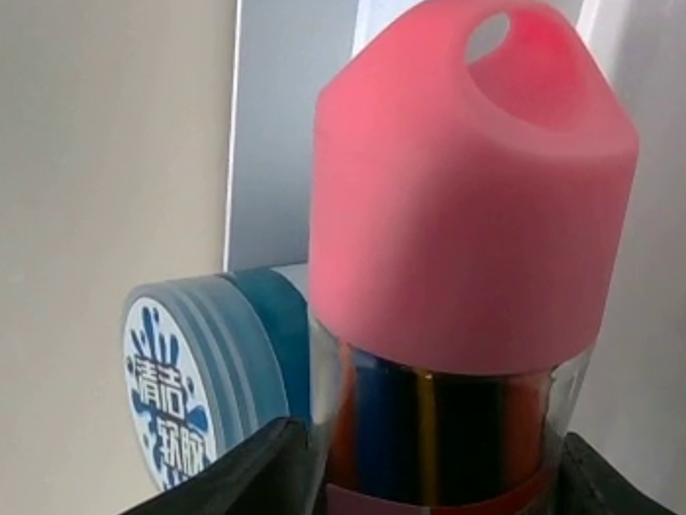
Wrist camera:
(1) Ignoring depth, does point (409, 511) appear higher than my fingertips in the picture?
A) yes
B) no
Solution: B) no
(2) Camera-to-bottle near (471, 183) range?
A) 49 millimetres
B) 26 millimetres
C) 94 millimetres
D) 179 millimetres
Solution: C) 94 millimetres
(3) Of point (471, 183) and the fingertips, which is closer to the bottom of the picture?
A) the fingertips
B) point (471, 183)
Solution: A) the fingertips
